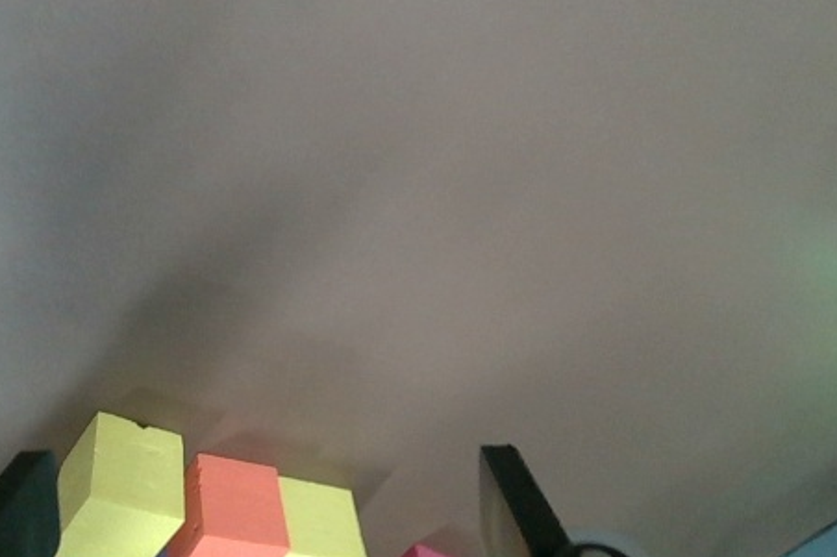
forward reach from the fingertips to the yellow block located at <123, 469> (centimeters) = 23.7
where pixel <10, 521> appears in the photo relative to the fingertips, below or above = below
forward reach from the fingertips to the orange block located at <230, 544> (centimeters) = 24.8
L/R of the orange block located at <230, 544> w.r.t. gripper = left
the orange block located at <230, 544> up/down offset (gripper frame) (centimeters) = down: 18.1
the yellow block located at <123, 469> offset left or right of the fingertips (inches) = left: 4.0
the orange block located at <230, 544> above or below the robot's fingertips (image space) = below
